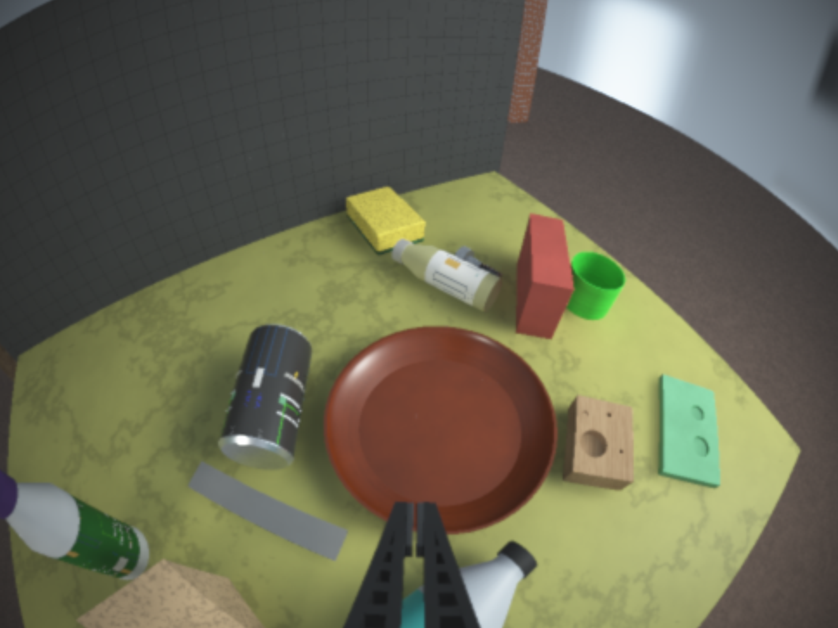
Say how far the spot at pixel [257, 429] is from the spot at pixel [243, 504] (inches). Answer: 3
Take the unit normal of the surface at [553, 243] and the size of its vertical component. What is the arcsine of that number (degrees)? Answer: 90
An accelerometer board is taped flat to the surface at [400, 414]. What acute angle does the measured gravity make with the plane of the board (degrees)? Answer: 90
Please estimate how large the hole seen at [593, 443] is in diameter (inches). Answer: 1
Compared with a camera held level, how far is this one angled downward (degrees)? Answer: 47
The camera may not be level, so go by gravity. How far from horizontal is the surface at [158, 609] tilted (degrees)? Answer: 52
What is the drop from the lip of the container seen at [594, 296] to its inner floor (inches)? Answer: 2
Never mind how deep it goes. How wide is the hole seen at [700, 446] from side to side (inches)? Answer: 1
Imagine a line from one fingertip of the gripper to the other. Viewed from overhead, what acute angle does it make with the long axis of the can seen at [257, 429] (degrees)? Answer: 89
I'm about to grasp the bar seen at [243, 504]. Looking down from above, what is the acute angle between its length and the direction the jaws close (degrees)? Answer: 17
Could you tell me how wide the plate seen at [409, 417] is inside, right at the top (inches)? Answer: 8
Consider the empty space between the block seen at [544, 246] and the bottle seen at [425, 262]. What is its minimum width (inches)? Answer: 1
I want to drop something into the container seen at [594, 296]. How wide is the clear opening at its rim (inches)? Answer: 3
